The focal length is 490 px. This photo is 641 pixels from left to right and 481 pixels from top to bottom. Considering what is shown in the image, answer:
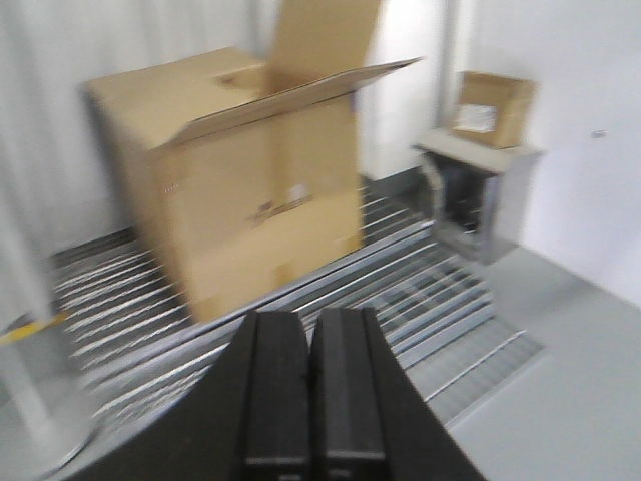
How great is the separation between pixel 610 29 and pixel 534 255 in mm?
707

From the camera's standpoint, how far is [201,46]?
1.524 metres

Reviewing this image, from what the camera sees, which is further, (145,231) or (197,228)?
(145,231)

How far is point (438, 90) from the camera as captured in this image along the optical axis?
1.863m

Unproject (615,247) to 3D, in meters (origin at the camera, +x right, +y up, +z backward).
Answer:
(0.862, -0.081, -1.405)

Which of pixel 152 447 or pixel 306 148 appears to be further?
pixel 306 148

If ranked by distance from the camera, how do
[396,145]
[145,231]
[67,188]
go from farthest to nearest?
[396,145]
[67,188]
[145,231]

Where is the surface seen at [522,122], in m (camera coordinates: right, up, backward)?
(0.633, 0.284, -1.481)

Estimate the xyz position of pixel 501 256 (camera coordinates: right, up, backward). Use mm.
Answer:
(627, -124, -1624)

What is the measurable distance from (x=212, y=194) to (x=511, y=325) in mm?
897

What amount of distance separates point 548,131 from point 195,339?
115.9 cm

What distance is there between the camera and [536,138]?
4.983ft

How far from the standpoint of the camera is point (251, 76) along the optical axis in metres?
1.414

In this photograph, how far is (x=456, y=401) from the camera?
1.154m

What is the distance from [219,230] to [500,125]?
90.5 cm

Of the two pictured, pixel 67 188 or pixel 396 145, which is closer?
pixel 67 188

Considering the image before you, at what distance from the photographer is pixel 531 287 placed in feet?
4.889

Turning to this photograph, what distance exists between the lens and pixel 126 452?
6.7 centimetres

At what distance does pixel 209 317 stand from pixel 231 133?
41.9 cm

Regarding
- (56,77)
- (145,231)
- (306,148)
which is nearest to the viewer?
(306,148)

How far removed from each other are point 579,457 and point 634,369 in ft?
1.061

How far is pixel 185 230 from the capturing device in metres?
0.987

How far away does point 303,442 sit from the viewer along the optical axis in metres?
0.075
